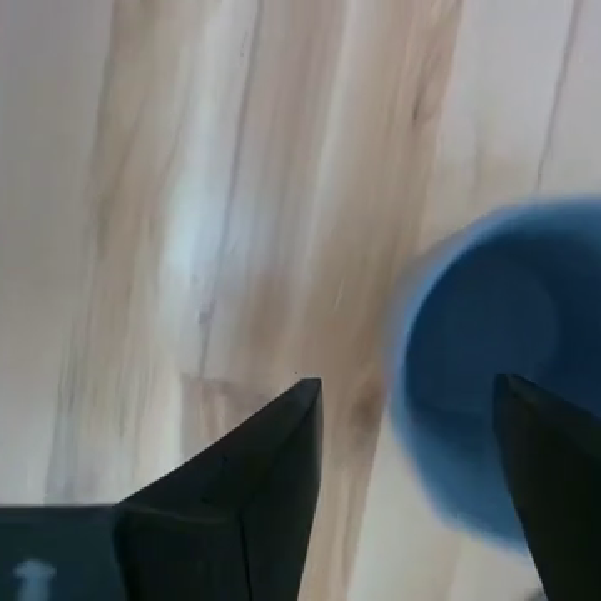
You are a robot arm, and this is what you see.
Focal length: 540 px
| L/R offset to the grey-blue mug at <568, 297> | right: 7.3 cm |
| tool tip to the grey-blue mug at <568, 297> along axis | 10.5 cm |
